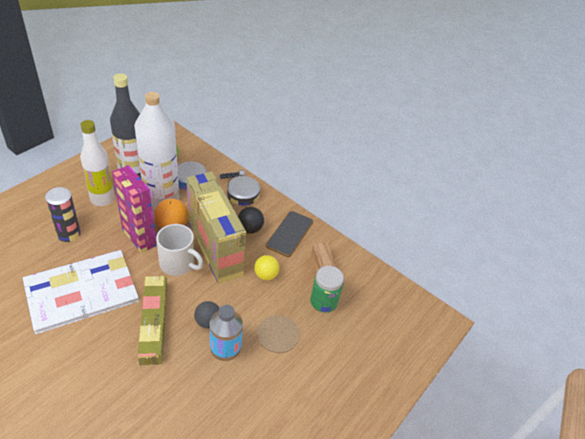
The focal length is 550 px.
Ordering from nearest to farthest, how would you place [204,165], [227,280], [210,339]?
[210,339] → [227,280] → [204,165]

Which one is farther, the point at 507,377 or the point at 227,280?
the point at 507,377

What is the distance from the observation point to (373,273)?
1315 mm

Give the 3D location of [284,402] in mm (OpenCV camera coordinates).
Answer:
(-16, 355, 1069)

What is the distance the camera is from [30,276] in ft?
3.91

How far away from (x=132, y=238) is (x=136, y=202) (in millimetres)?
155

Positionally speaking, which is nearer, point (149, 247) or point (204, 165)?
point (149, 247)

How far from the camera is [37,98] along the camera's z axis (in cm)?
226.6

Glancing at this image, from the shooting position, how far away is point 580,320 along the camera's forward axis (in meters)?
2.04

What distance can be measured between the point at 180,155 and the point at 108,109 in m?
1.27

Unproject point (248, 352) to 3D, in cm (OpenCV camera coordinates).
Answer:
(-9.1, 27.4, 113.6)

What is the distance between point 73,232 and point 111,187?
15.4cm

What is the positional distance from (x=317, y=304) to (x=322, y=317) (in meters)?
0.03

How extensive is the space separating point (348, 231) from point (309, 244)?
898 mm

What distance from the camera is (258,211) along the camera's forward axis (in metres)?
1.33

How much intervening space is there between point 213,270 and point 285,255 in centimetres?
17.9

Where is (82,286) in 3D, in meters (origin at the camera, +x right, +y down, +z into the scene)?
(-0.454, 0.145, 1.186)

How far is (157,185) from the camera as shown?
1320 millimetres

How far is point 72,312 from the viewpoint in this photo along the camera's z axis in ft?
3.74

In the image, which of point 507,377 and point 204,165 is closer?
point 204,165

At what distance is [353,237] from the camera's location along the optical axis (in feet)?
7.28

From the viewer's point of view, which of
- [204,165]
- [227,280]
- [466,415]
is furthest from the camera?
[466,415]

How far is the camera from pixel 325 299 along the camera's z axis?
117.8 cm
